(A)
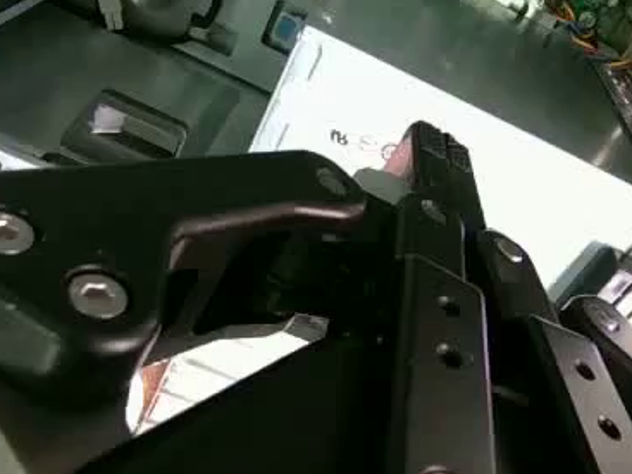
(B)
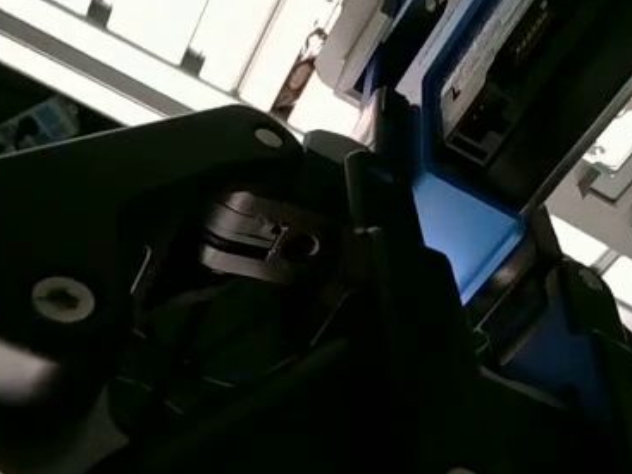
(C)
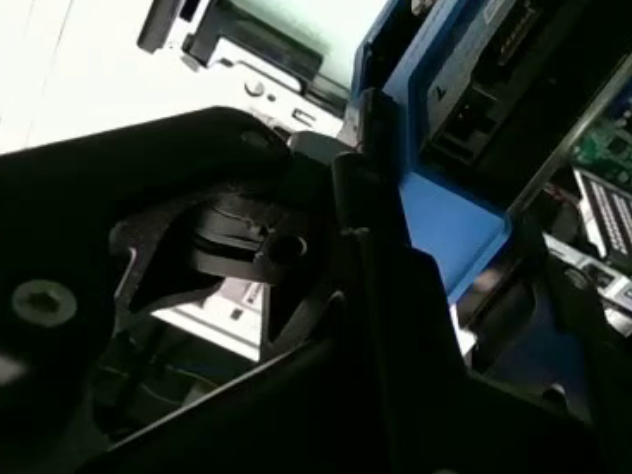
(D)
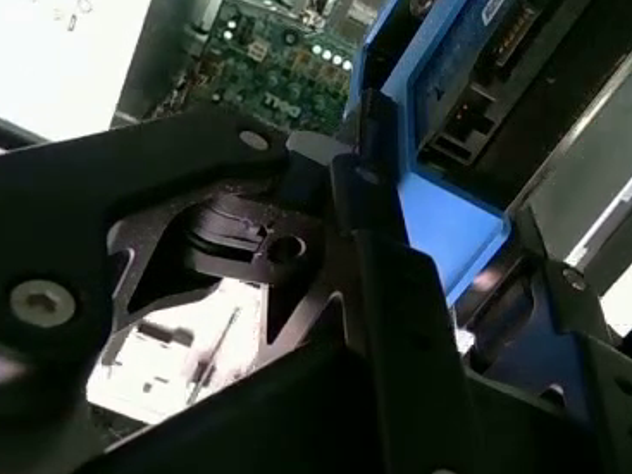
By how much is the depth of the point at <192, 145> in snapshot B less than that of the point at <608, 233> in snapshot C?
0.317 m.

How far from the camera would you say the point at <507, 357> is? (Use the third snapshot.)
0.119 m.

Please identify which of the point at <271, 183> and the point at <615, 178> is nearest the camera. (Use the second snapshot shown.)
The point at <271, 183>.

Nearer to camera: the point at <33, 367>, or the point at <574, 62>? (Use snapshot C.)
The point at <33, 367>.

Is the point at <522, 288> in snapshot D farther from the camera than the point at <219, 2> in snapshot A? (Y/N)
N.

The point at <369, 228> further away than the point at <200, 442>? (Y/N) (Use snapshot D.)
Y.

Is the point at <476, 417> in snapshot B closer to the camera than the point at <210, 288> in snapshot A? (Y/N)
Y.

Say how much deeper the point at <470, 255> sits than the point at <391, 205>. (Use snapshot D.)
0.023 m.

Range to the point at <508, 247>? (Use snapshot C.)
0.133 m.

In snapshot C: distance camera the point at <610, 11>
0.113 m.

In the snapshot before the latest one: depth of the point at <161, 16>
0.308 m.

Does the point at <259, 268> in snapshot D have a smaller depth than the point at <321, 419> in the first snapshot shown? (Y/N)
N.

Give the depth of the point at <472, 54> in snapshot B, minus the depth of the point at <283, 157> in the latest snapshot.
0.024 m.

